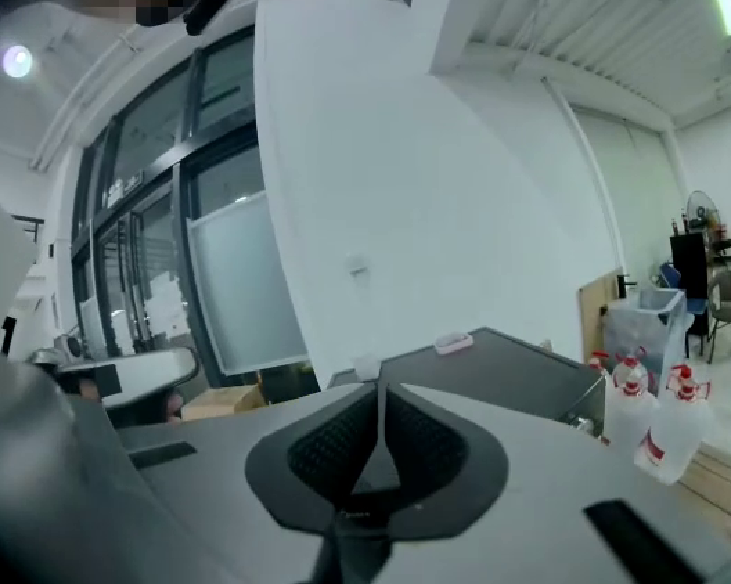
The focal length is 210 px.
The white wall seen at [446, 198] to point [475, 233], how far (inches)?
Approximately 9.5 inches.
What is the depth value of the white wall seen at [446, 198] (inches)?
Depth: 38.8 inches.
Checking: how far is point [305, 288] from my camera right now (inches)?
About 40.9 inches.
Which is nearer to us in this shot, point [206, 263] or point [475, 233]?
Point [475, 233] is closer.
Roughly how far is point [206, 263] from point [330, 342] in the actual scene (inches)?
I get 45.2 inches.
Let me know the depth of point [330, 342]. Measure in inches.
Close to 41.7 inches.
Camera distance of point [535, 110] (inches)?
About 35.8 inches.
